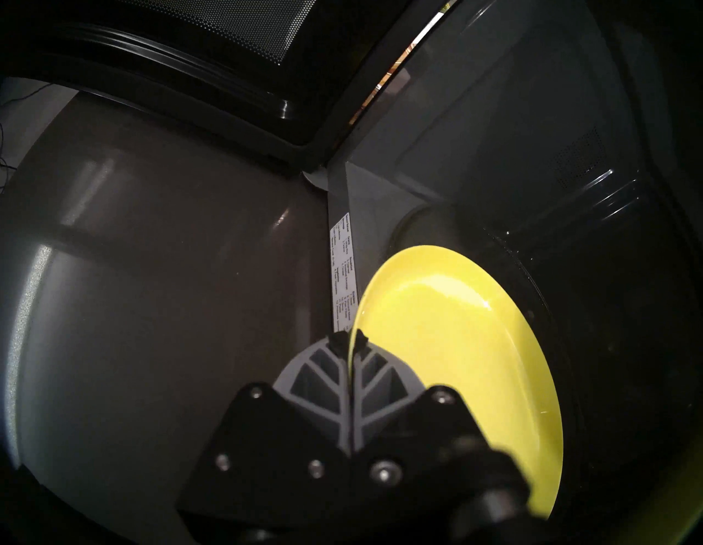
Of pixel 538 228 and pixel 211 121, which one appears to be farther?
pixel 538 228

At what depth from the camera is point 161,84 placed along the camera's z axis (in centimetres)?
16.5

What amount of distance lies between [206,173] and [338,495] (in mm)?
224

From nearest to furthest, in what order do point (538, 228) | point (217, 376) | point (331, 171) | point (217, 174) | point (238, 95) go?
point (217, 376), point (238, 95), point (217, 174), point (331, 171), point (538, 228)

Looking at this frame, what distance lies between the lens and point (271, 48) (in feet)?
0.545

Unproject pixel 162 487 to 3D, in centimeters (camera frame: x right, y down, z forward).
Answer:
(-9.1, 10.9, 10.3)

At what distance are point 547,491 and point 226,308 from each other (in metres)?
0.244

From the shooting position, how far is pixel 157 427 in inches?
4.54

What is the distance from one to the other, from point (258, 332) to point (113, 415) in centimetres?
9.1

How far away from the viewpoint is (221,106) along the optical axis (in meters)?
0.188

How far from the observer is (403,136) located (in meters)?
0.222

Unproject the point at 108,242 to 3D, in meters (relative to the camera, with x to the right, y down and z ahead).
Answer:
(-0.142, -0.014, 0.139)

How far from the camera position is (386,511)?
4.2 cm

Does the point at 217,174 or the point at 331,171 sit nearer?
the point at 217,174

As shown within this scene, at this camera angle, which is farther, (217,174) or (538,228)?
(538,228)

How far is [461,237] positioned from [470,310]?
0.321ft

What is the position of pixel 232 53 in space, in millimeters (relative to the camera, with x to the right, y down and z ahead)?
(-82, -151, 166)

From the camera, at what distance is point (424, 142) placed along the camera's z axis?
229 millimetres

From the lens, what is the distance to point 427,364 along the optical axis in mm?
166

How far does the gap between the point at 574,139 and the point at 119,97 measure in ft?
1.342

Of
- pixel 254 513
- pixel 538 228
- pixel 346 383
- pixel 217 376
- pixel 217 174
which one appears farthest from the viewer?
pixel 538 228

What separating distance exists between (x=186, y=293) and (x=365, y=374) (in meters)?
0.122

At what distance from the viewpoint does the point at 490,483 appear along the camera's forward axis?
0.044 meters
